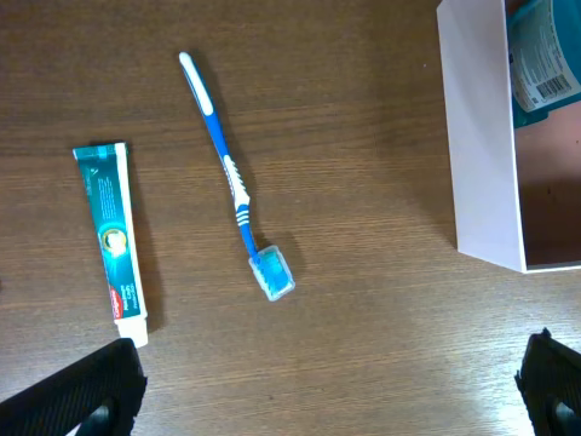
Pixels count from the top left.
[request] Which direction should a lid resting on the toothpaste tube at pixel column 101, row 159 be shifted in the image to cover the toothbrush at pixel column 268, row 264 instead, right or left?
[reply] right
[request] Hauling the toothpaste tube at pixel column 101, row 159 over to the toothbrush at pixel column 268, row 264, which side of the toothpaste tube at pixel column 101, row 159 is the trailing side, right or left?
[reply] left
[request] Going from the top of the image toward the bottom, which do you get to later: the toothpaste tube at pixel column 101, row 159 or the toothbrush at pixel column 268, row 264?
[reply] the toothbrush
